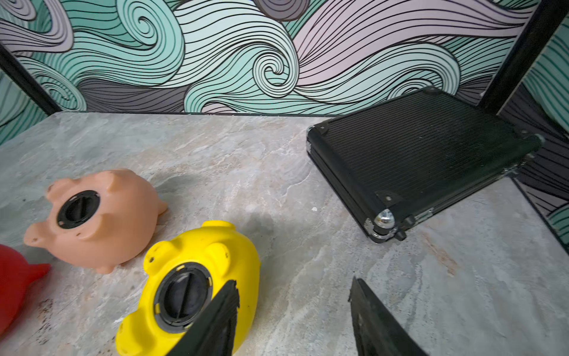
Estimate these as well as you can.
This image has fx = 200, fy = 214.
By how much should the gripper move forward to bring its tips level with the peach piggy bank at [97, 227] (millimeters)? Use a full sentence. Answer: Along the tool axis, the peach piggy bank at [97, 227] sits beyond the tool tip by 98 mm.
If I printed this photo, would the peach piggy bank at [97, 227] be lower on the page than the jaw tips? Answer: No.
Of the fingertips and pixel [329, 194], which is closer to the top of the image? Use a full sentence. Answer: Pixel [329, 194] is closer to the top edge than the fingertips.
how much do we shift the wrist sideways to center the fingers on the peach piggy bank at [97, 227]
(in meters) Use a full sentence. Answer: The lateral move that lines the hand up with the peach piggy bank at [97, 227] is 0.200 m to the left.
